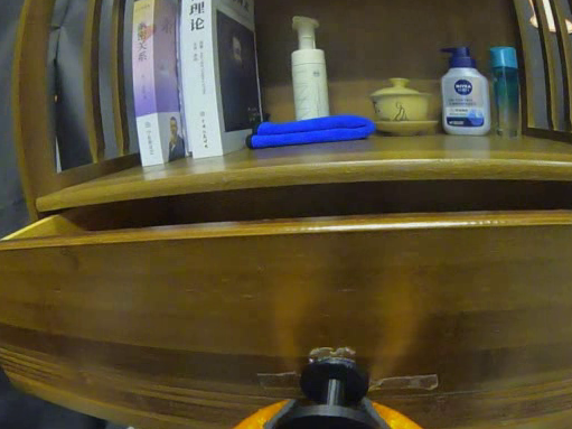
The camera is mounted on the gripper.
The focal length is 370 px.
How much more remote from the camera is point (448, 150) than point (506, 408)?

130 millimeters

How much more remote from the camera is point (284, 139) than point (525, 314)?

285 millimeters

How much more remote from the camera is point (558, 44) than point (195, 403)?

166 millimeters

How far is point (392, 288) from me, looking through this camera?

118 millimeters

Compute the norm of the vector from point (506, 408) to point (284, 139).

348 millimeters

